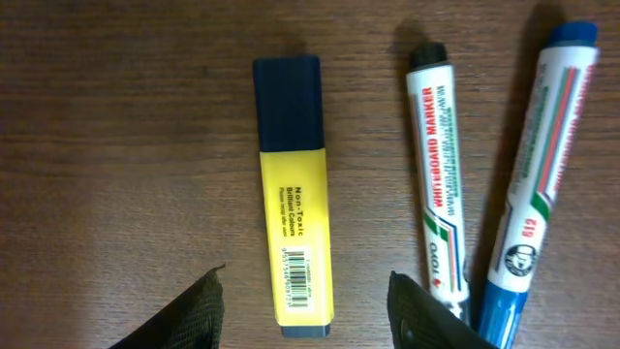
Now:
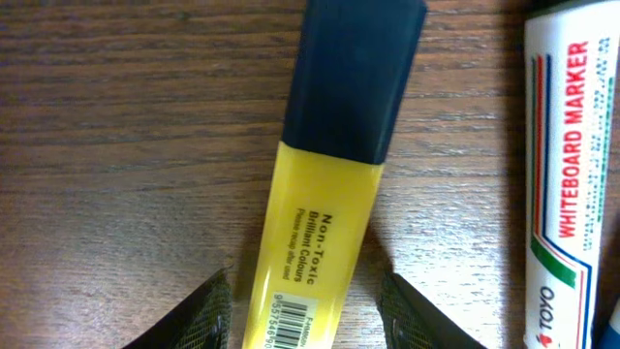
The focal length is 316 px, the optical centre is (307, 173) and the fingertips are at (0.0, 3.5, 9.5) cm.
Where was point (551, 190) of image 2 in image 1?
[426, 176]
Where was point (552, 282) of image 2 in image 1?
[435, 239]
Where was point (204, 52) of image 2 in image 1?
[216, 89]
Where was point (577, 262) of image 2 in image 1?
[447, 223]
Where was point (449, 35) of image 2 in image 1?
[365, 81]
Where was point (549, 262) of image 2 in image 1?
[432, 225]
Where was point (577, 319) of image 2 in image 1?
[452, 264]
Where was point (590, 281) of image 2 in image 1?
[456, 236]
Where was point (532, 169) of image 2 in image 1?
[419, 164]
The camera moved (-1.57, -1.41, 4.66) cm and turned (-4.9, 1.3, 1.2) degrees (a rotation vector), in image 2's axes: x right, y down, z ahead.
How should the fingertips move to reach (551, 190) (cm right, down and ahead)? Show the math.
Match in image 1: (426, 176)
Lens distortion: small
With the camera's turn undone = (426, 176) rotated by (4.9, -1.3, -1.2) degrees = (418, 147)
Parallax in x = 418 - 551 = -133 px
Pixels from centre = 418 - 307 = 111 px
Depth = (focal length × move right - pixels from centre × move ahead) / parallax = (316 × (-1.57) - 111 × 4.66) / (-133) = (-496.12 - 517.26) / (-133) = -1013.38 / (-133) = 7.6 cm
Right of the camera = (x - centre x) × depth / focal length = (551 - 307) × 7.6 / 316 = 5.9 cm
Down from the camera = (y - centre y) × depth / focal length = (190 - 173) × 7.6 / 316 = 0.4 cm
Offset = (right, down, depth) - fingertips = (5.9, 0.4, 7.6) - (0.0, 3.5, 9.5) = (5.9, -3.1, -1.9) cm
Between the fingers? no
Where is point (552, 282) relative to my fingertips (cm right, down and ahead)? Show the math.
Match in image 1: (435, 239)
Lens distortion: small
With the camera's turn undone = (435, 239) rotated by (4.9, -1.3, -1.2) degrees = (426, 208)
Parallax in x = 426 - 552 = -126 px
Pixels from centre = 426 - 307 = 119 px
Depth = (focal length × move right - pixels from centre × move ahead) / parallax = (316 × (-1.57) - 119 × 4.66) / (-126) = (-496.12 - 554.54) / (-126) = -1050.66 / (-126) = 8.3 cm
Right of the camera = (x - centre x) × depth / focal length = (552 - 307) × 8.3 / 316 = 6.4 cm
Down from the camera = (y - centre y) × depth / focal length = (282 - 173) × 8.3 / 316 = 2.9 cm
Offset = (right, down, depth) - fingertips = (6.4, 2.9, 8.3) - (0.0, 3.5, 9.5) = (6.4, -0.6, -1.2) cm
Between the fingers? no
